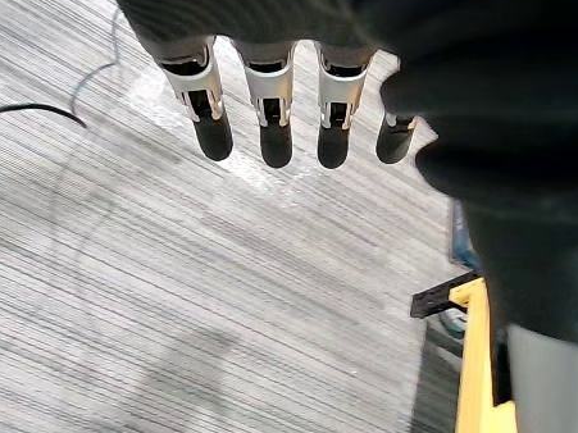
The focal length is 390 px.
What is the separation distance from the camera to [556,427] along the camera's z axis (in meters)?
0.07

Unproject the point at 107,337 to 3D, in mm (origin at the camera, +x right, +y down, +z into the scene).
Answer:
(-246, 166, 545)

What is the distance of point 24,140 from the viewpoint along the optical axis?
60.9 cm

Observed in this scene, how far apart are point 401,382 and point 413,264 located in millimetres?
234

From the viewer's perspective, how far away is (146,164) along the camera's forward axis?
2.170ft

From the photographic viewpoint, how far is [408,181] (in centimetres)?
88.4

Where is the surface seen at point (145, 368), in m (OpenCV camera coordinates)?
(-0.196, 0.210, 0.547)

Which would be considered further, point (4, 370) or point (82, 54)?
point (82, 54)

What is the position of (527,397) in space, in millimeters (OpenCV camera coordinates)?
(47, 35, 72)

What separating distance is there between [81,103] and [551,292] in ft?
2.42

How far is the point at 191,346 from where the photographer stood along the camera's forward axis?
57.8cm

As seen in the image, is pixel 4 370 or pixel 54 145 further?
pixel 54 145

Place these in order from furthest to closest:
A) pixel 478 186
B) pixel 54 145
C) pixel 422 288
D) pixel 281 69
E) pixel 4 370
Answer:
pixel 422 288 → pixel 54 145 → pixel 4 370 → pixel 281 69 → pixel 478 186

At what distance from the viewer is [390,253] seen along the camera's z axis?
0.78 metres

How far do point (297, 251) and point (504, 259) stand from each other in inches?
25.23

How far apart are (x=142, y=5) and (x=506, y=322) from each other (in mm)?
91

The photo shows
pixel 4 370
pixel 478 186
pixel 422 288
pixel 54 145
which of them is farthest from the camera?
pixel 422 288

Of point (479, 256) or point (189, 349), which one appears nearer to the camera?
point (479, 256)

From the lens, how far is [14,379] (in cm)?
49.4

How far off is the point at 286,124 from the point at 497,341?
12.3cm

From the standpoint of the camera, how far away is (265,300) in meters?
0.64

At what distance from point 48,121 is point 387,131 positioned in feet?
2.13

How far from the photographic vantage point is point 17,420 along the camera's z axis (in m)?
0.48
